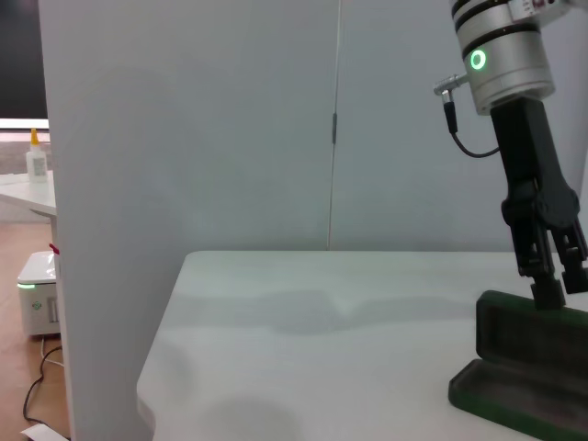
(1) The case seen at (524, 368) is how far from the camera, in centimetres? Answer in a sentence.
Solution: In this image, the depth of the case seen at (524, 368) is roughly 44.8 cm.
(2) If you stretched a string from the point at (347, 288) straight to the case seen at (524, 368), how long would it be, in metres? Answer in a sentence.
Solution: Taking depth into account, the point at (347, 288) and the case seen at (524, 368) are 0.253 m apart.
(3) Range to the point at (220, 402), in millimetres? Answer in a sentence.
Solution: Relative to the camera, the point at (220, 402) sits at a depth of 427 mm.
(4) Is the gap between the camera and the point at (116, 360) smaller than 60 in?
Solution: Yes.
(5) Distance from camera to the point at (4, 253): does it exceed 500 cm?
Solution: No.
